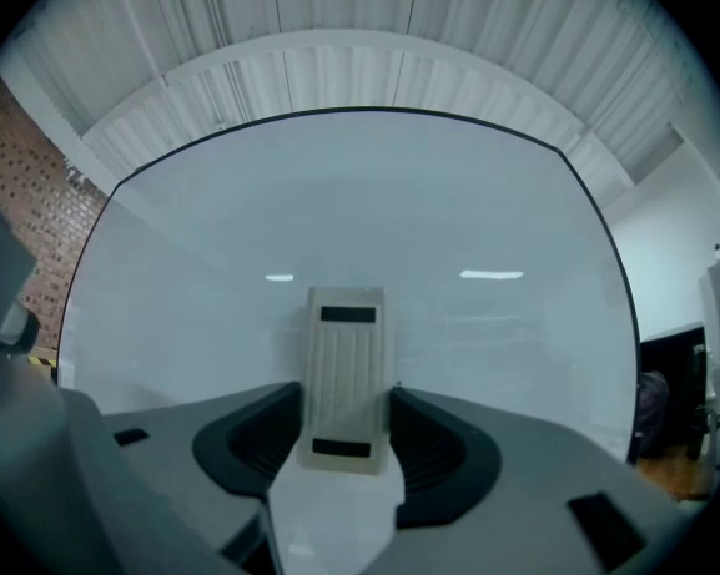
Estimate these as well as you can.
Prompt: Answer this for the image: point (417, 190) closer to the camera than point (376, 437)?
Response: no

Prompt: Point (230, 226) nearer to the lens than point (388, 129)?
Response: yes

Prompt: Roughly how far is point (417, 190) from point (497, 357) in the actual scene?
Response: approximately 7.3 inches

Prompt: I'd like to know the distance between point (330, 215) and point (230, 226).
Response: approximately 4.7 inches

Prompt: what's the real distance point (388, 129) to point (335, 197)
Response: approximately 6.8 inches

Prompt: Which has more distance from the camera: point (497, 357) or point (335, 197)?
Response: point (335, 197)

